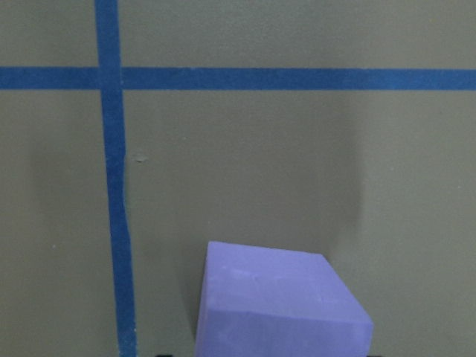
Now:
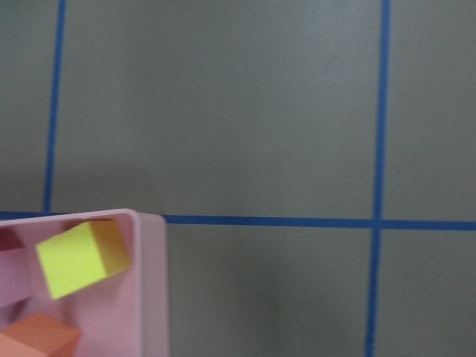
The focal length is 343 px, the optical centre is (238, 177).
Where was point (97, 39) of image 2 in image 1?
out of view
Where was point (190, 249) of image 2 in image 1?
out of view
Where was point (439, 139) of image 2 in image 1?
out of view
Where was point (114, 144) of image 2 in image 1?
out of view
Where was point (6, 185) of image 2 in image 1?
out of view
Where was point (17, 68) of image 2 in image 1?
out of view
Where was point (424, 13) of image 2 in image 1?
out of view
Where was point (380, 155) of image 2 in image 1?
out of view
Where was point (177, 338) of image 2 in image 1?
out of view
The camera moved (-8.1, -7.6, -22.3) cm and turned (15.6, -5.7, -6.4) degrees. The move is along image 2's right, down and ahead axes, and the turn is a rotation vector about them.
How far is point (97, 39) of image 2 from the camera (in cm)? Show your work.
Same point in image 1: out of view, so can't triangulate
Estimated depth ≈ 41.6 cm
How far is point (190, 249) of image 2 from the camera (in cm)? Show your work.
Same point in image 1: out of view, so can't triangulate
Estimated depth ≈ 39.4 cm
